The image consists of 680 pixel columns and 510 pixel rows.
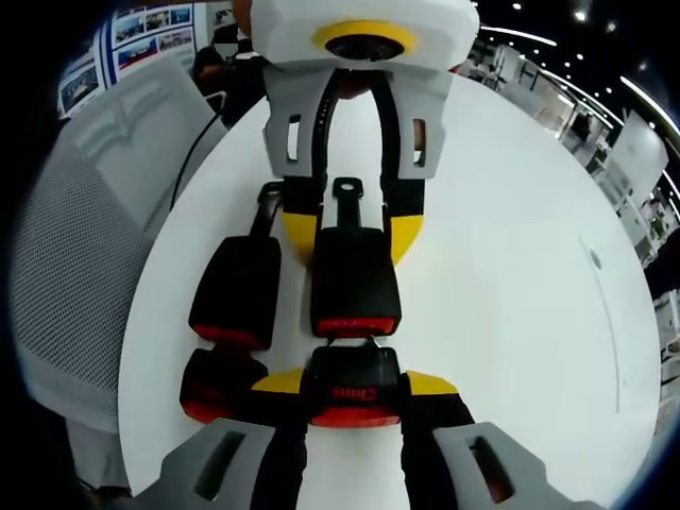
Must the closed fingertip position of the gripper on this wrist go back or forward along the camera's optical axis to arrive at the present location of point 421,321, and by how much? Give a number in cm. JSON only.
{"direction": "forward", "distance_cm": 2.7}

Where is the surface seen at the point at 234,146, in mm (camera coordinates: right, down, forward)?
(-165, -171, 268)

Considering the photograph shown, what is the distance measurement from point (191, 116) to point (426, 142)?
1.103ft

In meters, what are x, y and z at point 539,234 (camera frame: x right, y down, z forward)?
(0.251, -0.038, 0.212)

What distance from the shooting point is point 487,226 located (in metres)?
0.207

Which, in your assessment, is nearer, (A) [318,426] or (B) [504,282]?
(A) [318,426]

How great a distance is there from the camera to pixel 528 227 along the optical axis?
215mm

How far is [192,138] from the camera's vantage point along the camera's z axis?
24.3cm

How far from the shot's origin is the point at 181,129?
8.35 inches

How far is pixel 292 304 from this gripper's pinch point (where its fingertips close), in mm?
61

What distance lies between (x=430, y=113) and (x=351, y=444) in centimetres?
20.0

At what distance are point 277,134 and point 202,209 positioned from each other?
152mm

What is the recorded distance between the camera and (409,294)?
0.163 metres

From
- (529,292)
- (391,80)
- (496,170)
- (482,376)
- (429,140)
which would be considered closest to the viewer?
(391,80)

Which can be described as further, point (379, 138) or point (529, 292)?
point (379, 138)

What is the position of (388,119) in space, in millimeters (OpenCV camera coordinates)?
(23, -81, 107)

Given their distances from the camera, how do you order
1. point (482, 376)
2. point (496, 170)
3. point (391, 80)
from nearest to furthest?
1. point (391, 80)
2. point (482, 376)
3. point (496, 170)

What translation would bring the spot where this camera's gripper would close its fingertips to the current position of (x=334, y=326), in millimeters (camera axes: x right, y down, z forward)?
(-11, -25, 0)

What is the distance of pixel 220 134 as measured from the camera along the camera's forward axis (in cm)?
29.0

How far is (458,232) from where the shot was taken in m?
0.199

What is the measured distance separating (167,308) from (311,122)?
179mm

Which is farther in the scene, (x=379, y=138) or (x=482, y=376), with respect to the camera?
(x=379, y=138)

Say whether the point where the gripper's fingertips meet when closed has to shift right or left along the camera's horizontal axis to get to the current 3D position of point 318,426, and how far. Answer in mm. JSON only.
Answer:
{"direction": "left", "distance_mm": 22}

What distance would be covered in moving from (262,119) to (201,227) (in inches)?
9.96

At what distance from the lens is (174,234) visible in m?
0.182

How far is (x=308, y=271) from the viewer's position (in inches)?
6.63

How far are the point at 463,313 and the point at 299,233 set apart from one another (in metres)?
0.137
